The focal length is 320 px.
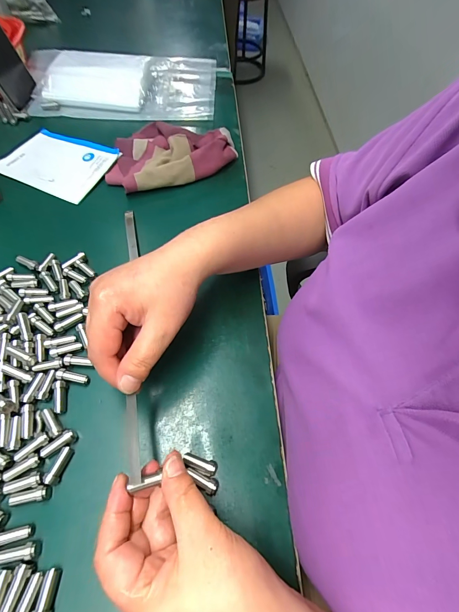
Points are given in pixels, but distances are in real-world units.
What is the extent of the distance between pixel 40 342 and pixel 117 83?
450mm

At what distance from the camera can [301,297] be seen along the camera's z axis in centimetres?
27.1

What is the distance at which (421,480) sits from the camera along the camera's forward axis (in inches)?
6.43

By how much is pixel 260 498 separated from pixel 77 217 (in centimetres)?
38.7

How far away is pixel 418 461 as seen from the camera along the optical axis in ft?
0.546

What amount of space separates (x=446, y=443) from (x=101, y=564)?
19.4 cm

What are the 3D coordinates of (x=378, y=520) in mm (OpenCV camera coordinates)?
(81, 117, 174)

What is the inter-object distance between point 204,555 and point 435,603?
11.2 centimetres

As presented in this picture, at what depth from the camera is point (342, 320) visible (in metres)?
0.223

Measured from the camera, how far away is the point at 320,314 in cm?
24.2

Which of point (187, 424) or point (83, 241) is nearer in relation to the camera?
point (187, 424)

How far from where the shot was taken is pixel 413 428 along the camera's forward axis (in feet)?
0.562

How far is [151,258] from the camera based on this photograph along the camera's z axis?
0.246 meters

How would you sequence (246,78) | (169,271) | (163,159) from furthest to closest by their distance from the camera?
1. (246,78)
2. (163,159)
3. (169,271)

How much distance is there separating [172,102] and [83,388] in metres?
0.483

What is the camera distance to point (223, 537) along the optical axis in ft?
0.607

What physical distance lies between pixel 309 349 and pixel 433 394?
0.085 meters

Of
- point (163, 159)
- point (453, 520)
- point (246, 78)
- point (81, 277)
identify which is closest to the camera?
point (453, 520)

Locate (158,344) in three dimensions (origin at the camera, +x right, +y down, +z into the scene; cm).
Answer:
(-5.0, 2.7, 22.6)

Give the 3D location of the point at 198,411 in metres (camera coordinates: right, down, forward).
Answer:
(-0.027, 0.091, 0.276)

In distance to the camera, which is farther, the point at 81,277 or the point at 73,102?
the point at 73,102

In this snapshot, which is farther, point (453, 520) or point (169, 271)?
point (169, 271)

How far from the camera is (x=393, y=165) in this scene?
0.759 ft
